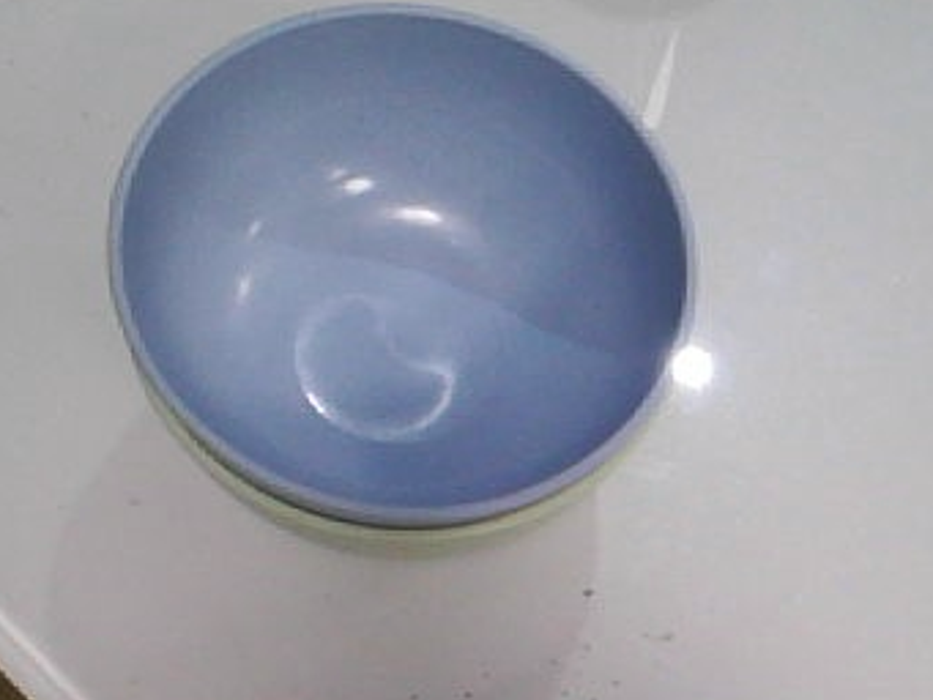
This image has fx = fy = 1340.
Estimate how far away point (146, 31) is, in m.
0.426
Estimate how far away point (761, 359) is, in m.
0.389
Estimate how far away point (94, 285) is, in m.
0.387
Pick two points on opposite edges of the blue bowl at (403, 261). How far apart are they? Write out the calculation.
Physical size ≈ 13.4 cm
Edge pixels: (113, 267), (688, 267)
Apparent size = 688 - 113 = 575 px
